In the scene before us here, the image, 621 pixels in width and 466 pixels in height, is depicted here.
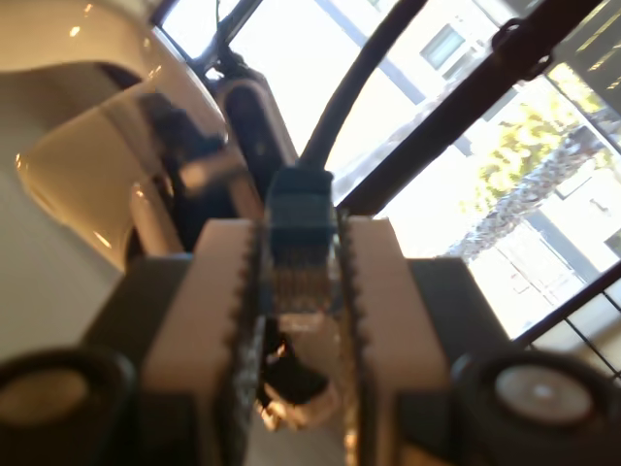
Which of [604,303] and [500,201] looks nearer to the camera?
[604,303]

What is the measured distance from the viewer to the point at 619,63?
294.4 centimetres

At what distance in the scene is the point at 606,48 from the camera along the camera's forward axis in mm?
2934

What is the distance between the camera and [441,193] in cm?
333.0

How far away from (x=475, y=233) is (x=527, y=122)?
2.137 ft

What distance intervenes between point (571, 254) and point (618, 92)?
33.22 inches

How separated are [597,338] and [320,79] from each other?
80.29 inches

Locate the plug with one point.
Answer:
[302, 218]

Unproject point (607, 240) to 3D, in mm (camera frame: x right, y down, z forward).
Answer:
(1488, 18, 2960)

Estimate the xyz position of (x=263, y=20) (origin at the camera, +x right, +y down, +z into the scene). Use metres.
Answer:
(-0.260, -1.256, 3.461)

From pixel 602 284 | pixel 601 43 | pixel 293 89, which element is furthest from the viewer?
pixel 293 89

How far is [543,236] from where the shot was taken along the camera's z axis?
3.11 m

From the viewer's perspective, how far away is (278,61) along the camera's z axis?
351.0cm

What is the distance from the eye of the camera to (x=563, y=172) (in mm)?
3189

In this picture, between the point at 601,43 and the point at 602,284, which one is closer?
the point at 602,284

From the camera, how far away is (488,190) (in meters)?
3.28

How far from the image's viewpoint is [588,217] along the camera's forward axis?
3005mm

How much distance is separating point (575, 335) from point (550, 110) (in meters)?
1.28
